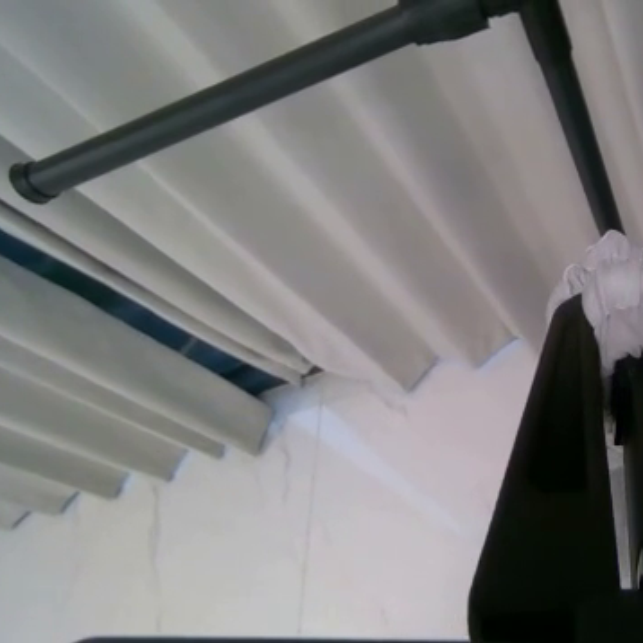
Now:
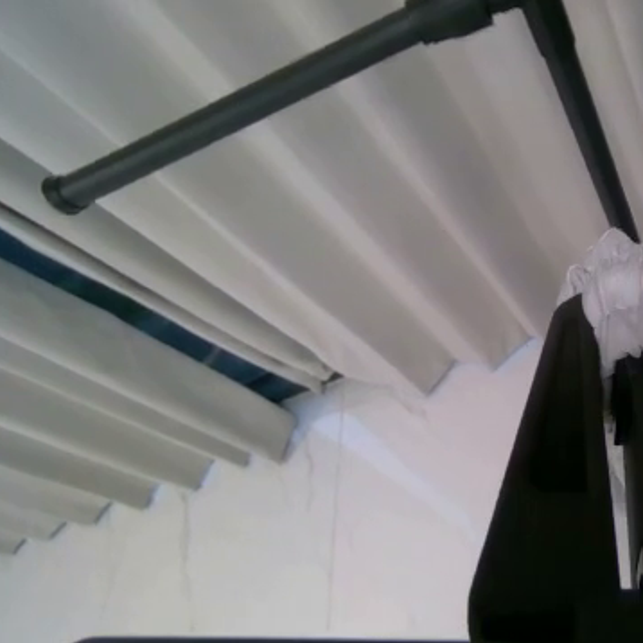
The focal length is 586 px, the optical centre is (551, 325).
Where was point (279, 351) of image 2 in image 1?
[258, 343]
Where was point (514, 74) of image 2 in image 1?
[509, 75]
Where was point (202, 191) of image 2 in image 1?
[189, 183]
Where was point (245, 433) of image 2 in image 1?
[220, 425]
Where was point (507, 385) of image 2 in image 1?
[489, 383]
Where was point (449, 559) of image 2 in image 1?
[427, 559]
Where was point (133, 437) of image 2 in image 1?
[105, 426]
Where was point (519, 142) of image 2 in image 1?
[512, 144]
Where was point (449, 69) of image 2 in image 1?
[444, 67]
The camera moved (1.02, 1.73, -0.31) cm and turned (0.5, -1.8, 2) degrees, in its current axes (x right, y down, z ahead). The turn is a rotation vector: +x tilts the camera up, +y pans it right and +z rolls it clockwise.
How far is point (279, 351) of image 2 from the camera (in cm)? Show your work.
Same point in image 1: (258, 343)
Lens distortion: small
Without the rotation = (258, 343) rotated by (-0.5, 1.8, -2) degrees = (281, 358)
Shift in y = 358 - 351 = 7 px, too small to triangulate
Depth: about 153.1 cm
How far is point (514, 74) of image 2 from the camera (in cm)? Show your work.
Same point in image 1: (509, 75)
Lens distortion: small
Without the rotation = (509, 75) rotated by (-0.5, 1.8, -2) degrees = (519, 83)
Shift in y = 83 - 74 = 9 px, too small to triangulate
Depth: about 101.4 cm
